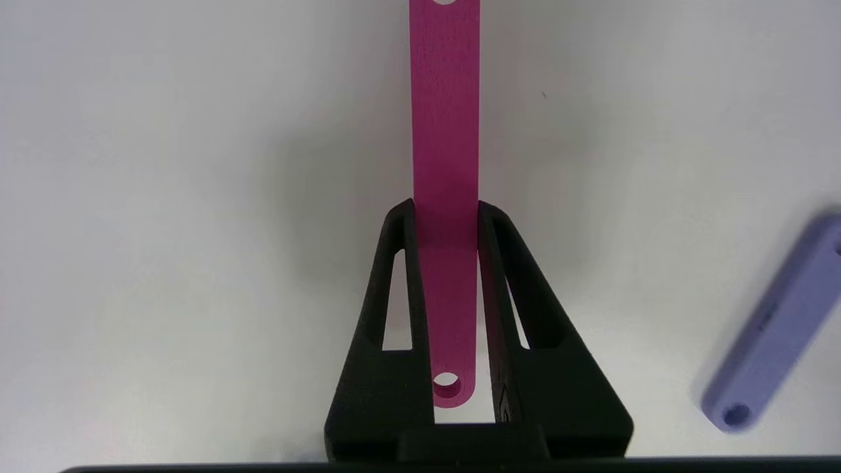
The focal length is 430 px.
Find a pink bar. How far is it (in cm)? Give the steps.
Pixel: (445, 196)
Endpoints: (414, 203), (477, 203)
Size in the image = 477 − 414 = 63 px
Physical size ≈ 1.7 cm
Distance = focal length × physical size ÷ size in the image = 430 × 1.7 ÷ 63 = 11.6 cm
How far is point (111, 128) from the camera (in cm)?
13.9
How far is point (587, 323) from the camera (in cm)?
15.7
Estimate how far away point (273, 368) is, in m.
0.161
